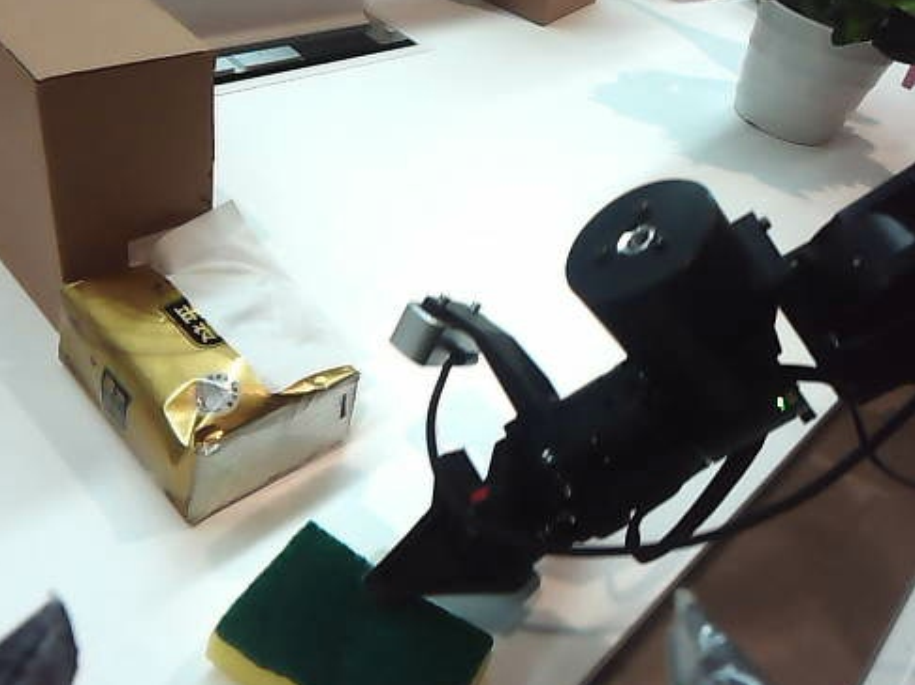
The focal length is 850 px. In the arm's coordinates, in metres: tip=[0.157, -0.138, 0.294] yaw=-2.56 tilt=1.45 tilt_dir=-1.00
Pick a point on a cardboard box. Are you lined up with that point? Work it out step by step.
Cardboard box: pixel (32, 81)
Where the gripper would land if it went straight down: below the picture
Error right in the picture ≈ -0.175 m
Error up in the picture ≈ 0.315 m
Picture right, in the arm's axes = (cos(yaw), sin(yaw)) = (cos(-2.56), sin(-2.56)) = (-0.836, -0.549)
Picture up, in the arm's axes = (-sin(yaw), cos(yaw)) = (0.549, -0.836)
Move = error right · picture right + error up · picture up = -0.175 · (-0.836, -0.549) + 0.315 · (0.549, -0.836) = (0.319, -0.167) m
New position = tip + move = (0.157, -0.138) + (0.319, -0.167) = (0.476, -0.305) m
Length of the move = √(0.319² + (-0.167)²) = 0.360 m
Lined up (within 0.02 m)? 0.360 ≥ 0.02, so no
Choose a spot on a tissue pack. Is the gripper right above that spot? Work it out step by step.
Tissue pack: pixel (202, 405)
Where the gripper would land if it went straight down: below the picture
Error right in the picture ≈ -0.084 m
Error up in the picture ≈ 0.244 m
Picture right, in the arm's axes = (cos(yaw), sin(yaw)) = (cos(-2.56), sin(-2.56)) = (-0.836, -0.549)
Picture up, in the arm's axes = (-sin(yaw), cos(yaw)) = (0.549, -0.836)
Move = error right · picture right + error up · picture up = -0.084 · (-0.836, -0.549) + 0.244 · (0.549, -0.836) = (0.204, -0.158) m
New position = tip + move = (0.157, -0.138) + (0.204, -0.158) = (0.361, -0.296) m
Length of the move = √(0.204² + (-0.158)²) = 0.258 m
Lined up (within 0.02 m)? 0.258 ≥ 0.02, so no
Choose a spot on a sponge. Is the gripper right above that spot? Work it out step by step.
Sponge: pixel (347, 655)
Where the gripper would land if it went straight down: below the picture
Error right in the picture ≈ 0.000 m
Error up in the picture ≈ 0.149 m
Picture right, in the arm's axes = (cos(yaw), sin(yaw)) = (cos(-2.56), sin(-2.56)) = (-0.836, -0.549)
Picture up, in the arm's axes = (-sin(yaw), cos(yaw)) = (0.549, -0.836)
Move = error right · picture right + error up · picture up = 0.000 · (-0.836, -0.549) + 0.149 · (0.549, -0.836) = (0.082, -0.125) m
New position = tip + move = (0.157, -0.138) + (0.082, -0.125) = (0.239, -0.263) m
Length of the move = √(0.082² + (-0.125)²) = 0.149 m
Lined up (within 0.02 m)? 0.149 ≥ 0.02, so no
